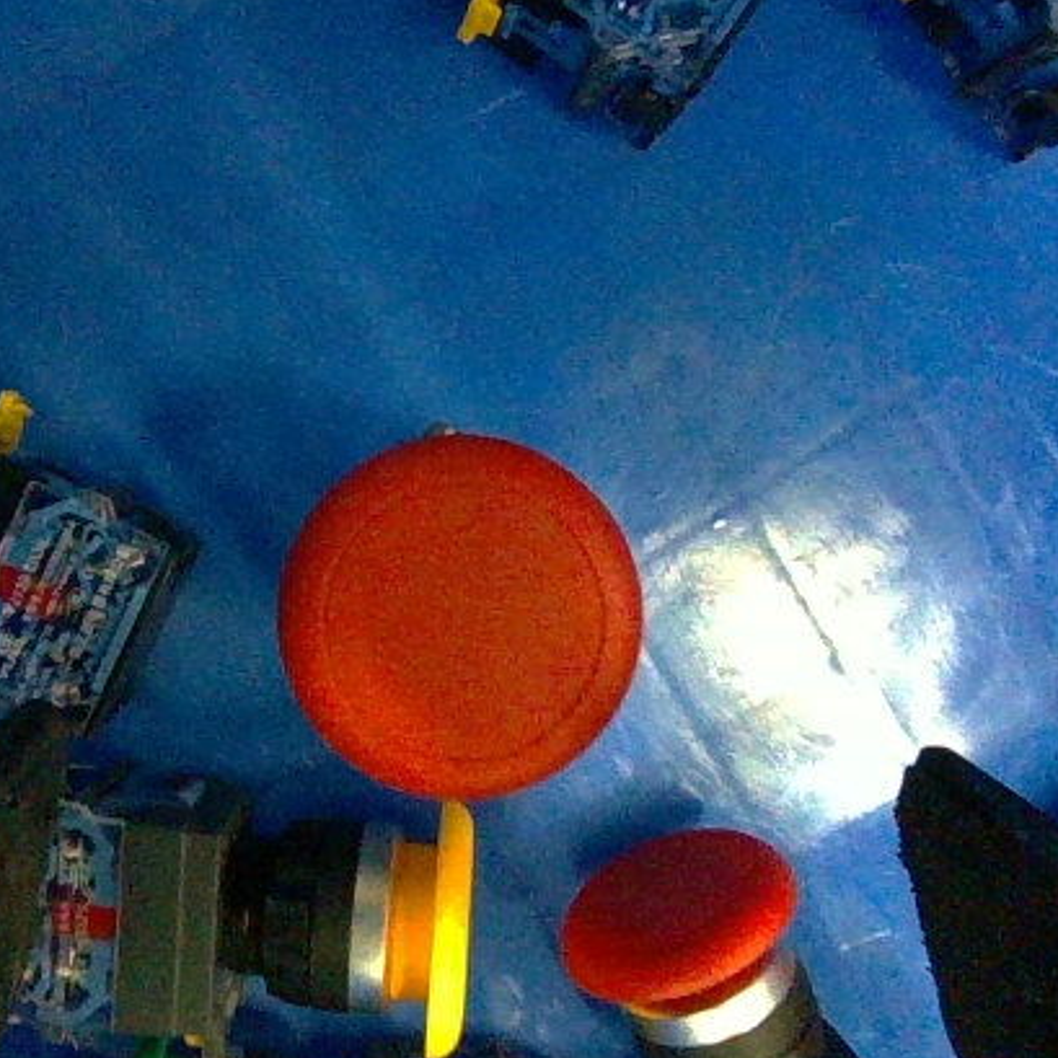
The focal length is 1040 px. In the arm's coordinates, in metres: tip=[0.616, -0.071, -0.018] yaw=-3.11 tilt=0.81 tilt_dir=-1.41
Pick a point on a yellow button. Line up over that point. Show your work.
Yellow button: pixel (334, 929)
Spot straight below the gripper: (472, 749)
Offset right in the image ≈ -0.022 m
Offset up in the image ≈ -0.023 m
Image right, in the arm's axes = (cos(yaw), sin(yaw)) = (cos(-3.11), sin(-3.11)) = (-1.000, -0.032)
Image up, in the arm's axes = (-sin(yaw), cos(yaw)) = (0.032, -1.000)
Move = offset right · image right + offset up · image up = -0.022 · (-1.000, -0.032) + (-0.023) · (0.032, -1.000) = (0.021, 0.024) m
Goal = tip + move = (0.616, -0.071) + (0.021, 0.024) = (0.637, -0.047) m
Distance to move = √(0.021² + 0.024²) = 0.032 m
Lined up already (within 0.02 m)? 0.032 ≥ 0.02, so no
